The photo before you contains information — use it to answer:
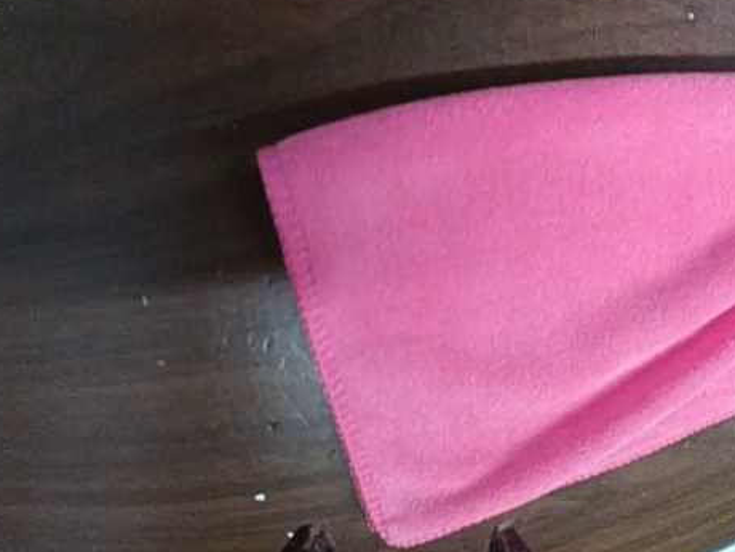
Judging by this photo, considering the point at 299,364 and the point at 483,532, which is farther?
the point at 483,532

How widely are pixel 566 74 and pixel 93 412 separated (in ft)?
0.580

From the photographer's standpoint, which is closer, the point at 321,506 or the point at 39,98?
the point at 39,98

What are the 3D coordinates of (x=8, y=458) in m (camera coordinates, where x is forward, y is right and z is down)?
(0.157, -0.130, 0.065)

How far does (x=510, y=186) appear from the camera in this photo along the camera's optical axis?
0.141 meters

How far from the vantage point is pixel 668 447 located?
19.3cm

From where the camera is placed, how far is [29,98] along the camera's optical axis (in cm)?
12.2

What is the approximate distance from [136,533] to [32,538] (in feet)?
0.161

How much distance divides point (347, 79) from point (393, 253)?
0.156 feet

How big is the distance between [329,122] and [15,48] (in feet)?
0.299

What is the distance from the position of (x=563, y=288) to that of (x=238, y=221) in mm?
96

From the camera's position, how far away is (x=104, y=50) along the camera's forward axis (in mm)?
121

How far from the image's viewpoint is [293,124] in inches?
5.29

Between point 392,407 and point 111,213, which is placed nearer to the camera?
point 111,213

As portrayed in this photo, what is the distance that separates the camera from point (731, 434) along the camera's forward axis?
0.199 meters

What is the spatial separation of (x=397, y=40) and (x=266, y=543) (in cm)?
17.4

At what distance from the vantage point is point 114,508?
0.554 feet

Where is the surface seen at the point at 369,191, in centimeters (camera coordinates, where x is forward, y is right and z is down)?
(13.6, 0.1, -2.2)

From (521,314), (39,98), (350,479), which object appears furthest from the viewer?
(350,479)

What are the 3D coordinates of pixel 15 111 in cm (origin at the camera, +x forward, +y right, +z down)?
(12.2, -9.7, -4.5)

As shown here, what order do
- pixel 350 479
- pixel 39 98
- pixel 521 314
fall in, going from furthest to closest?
pixel 350 479
pixel 521 314
pixel 39 98

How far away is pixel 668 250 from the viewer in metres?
0.154

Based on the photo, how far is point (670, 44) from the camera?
0.137m
